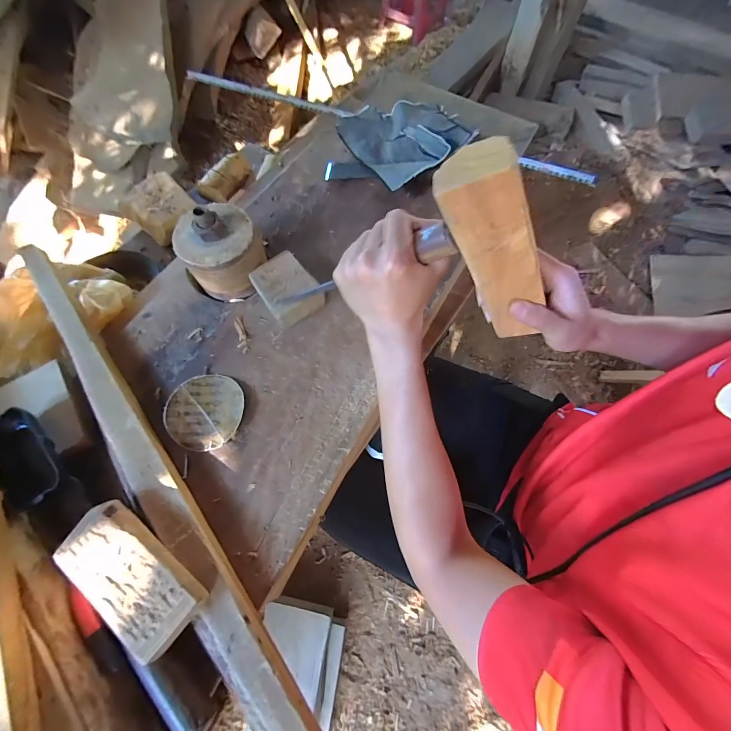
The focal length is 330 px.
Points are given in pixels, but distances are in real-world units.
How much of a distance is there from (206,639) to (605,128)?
7.872 ft

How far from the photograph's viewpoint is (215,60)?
5.217 feet

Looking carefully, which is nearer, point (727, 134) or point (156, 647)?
point (156, 647)

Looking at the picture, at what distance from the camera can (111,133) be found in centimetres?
129.4

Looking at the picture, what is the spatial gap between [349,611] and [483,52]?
258.5 centimetres

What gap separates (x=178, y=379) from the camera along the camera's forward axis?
416 mm

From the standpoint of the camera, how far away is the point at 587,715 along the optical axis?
181mm

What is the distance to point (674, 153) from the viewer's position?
1.447m

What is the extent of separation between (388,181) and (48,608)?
0.647 meters

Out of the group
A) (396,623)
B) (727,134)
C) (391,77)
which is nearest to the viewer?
(391,77)

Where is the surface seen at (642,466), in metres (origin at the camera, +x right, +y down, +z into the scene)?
(0.230, 0.084, 0.273)

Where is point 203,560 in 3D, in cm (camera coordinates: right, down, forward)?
(-15.9, 19.2, 32.4)

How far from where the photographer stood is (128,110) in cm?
130.2

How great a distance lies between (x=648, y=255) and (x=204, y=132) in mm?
2151

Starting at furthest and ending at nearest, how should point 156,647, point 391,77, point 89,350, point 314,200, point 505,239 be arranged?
1. point 391,77
2. point 314,200
3. point 89,350
4. point 156,647
5. point 505,239

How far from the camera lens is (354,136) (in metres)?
0.579

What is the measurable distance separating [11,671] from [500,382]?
69.8cm

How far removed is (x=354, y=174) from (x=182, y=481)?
515 millimetres

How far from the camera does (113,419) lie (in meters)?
0.373

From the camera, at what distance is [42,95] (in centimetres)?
145.7

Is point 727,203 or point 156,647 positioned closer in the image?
point 156,647

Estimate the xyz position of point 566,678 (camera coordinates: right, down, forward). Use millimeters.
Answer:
(121, 189, 198)
